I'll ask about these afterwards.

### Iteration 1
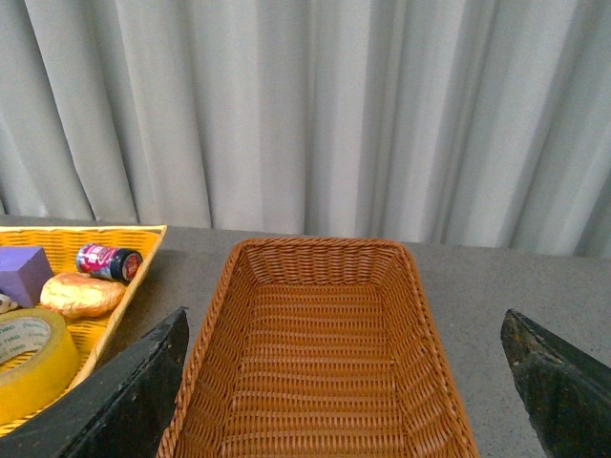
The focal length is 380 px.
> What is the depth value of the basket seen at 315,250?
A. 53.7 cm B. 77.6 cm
A.
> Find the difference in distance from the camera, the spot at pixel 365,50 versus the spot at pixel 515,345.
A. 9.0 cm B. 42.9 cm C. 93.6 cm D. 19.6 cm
B.

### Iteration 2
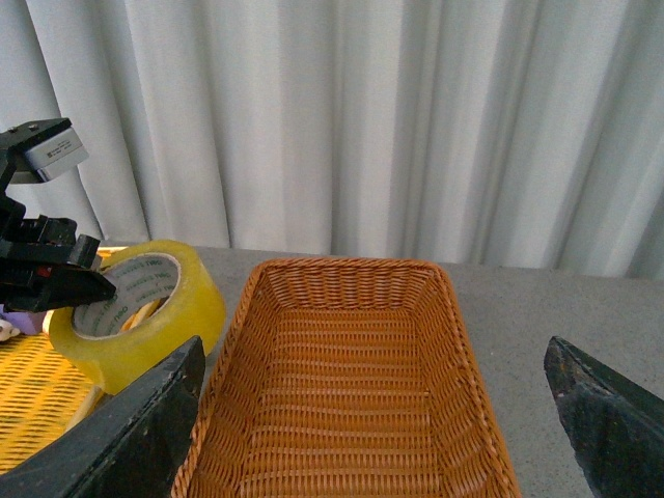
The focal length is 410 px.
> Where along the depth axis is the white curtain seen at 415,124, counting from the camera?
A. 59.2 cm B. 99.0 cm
A.
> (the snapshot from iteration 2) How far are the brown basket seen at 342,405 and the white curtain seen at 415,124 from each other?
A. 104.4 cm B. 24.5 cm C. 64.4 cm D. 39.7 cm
D.
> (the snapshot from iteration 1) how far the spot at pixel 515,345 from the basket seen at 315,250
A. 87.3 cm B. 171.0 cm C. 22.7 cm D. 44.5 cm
D.

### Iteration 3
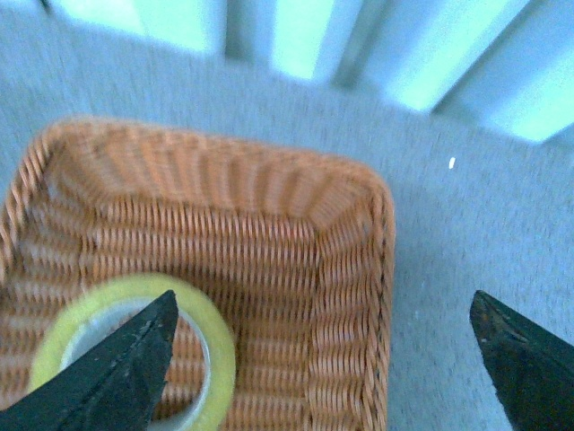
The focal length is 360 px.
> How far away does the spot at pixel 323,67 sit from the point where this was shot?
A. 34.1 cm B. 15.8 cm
A.
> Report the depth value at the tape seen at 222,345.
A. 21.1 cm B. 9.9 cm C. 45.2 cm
A.
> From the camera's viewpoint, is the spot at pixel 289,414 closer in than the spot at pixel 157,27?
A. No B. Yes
B.
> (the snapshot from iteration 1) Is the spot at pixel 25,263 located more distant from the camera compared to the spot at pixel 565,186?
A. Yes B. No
B.
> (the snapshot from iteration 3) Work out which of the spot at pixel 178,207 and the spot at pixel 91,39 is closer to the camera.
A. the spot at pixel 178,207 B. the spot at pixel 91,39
A.
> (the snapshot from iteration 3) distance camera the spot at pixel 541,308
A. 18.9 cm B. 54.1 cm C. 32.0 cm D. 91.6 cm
C.
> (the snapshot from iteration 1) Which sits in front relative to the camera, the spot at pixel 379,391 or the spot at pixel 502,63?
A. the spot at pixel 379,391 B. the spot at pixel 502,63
A.
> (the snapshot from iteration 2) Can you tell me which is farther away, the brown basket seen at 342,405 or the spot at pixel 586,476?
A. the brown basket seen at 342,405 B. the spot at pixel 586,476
A.
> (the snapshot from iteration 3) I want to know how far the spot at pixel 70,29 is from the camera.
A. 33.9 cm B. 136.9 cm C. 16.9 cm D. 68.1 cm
A.
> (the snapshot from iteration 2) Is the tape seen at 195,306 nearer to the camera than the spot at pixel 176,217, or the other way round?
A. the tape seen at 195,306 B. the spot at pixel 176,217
A.
